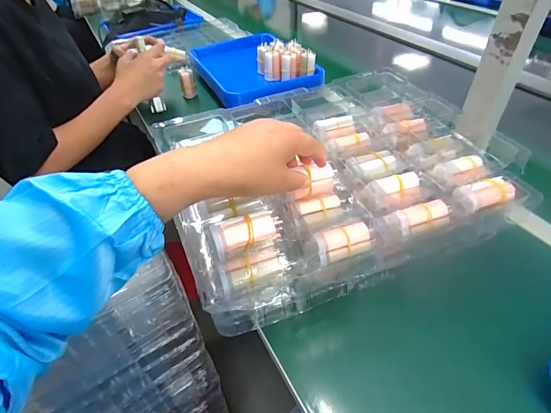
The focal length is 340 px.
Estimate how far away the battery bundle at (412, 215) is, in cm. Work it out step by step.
Endpoints: (386, 224), (450, 207)
Physical size ≈ 7.4 cm
Size in the image = √((450 − 386)² + (224 − 207)²) = 66 px
Distance from the camera = focal length × physical size ÷ size in the image = 340 × 7.4 ÷ 66 = 38.1 cm
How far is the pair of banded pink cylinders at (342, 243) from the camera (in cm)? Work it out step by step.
Endpoints: (318, 250), (370, 232)
Physical size ≈ 5.9 cm
Size in the image = √((370 − 318)² + (250 − 232)²) = 55 px
Distance from the camera = focal length × physical size ÷ size in the image = 340 × 5.9 ÷ 55 = 36.5 cm
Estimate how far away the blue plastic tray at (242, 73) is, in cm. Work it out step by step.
Endpoints: (213, 93), (320, 66)
Physical size ≈ 28.4 cm
Size in the image = √((320 − 213)² + (93 − 66)²) = 110 px
Distance from the camera = focal length × physical size ÷ size in the image = 340 × 28.4 ÷ 110 = 87.8 cm
